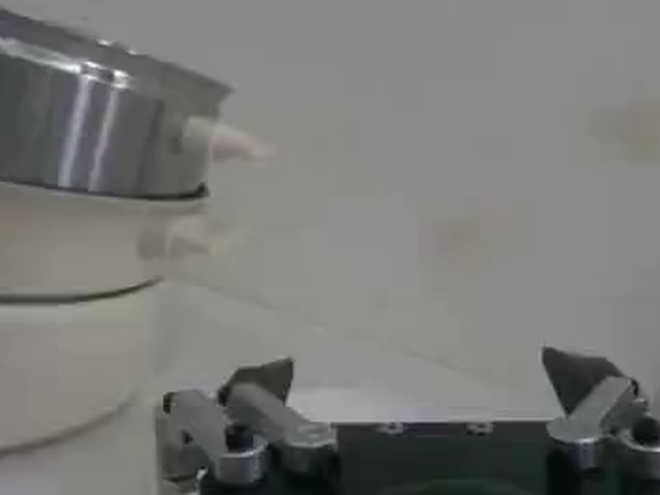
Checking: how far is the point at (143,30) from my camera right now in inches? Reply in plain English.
It's roughly 29.2 inches from the lens.
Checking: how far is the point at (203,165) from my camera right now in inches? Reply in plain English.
It's roughly 15.6 inches from the lens.
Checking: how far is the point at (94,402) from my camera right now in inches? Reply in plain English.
It's roughly 15.6 inches from the lens.
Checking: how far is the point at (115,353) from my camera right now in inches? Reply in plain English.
It's roughly 15.6 inches from the lens.
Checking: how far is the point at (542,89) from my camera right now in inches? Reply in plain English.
It's roughly 26.6 inches from the lens.
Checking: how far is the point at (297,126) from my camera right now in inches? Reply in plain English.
It's roughly 28.5 inches from the lens.
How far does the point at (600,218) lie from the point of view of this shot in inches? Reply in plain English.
27.1 inches.
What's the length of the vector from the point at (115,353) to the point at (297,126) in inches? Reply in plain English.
15.7 inches or so.
